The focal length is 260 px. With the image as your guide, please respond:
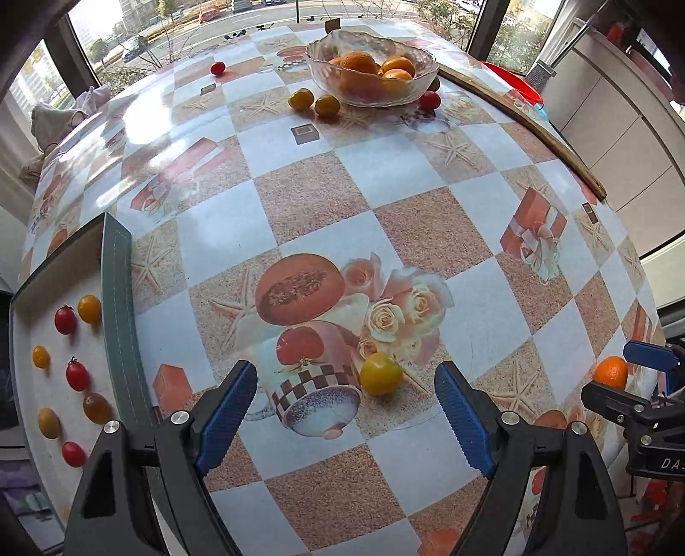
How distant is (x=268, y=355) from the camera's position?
0.469 ft

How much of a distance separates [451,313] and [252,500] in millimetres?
170

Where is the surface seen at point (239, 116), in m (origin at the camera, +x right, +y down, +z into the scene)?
(-0.103, -0.171, 0.200)

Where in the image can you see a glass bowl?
(326, 56)

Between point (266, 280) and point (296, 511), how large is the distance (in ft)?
0.48

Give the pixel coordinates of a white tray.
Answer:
(26,308)

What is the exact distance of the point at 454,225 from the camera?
17.2 cm

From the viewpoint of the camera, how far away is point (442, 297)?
156 millimetres

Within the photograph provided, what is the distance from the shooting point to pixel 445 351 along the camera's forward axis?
147mm

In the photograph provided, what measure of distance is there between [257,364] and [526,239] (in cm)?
21.4

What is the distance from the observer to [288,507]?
117 mm

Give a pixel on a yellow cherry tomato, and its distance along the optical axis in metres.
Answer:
[379, 373], 0.126 metres

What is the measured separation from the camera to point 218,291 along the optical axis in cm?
15.2

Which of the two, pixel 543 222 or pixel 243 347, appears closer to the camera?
pixel 243 347

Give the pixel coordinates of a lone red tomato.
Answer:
(218,69)

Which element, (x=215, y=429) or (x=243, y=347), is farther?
(x=243, y=347)

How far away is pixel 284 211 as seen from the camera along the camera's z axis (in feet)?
0.55

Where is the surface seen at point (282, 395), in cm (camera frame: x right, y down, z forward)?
(-3.5, 5.8, 13.7)

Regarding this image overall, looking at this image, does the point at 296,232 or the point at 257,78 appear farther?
the point at 257,78

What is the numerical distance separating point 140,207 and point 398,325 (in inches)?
8.98

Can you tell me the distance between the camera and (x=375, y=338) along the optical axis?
148 millimetres
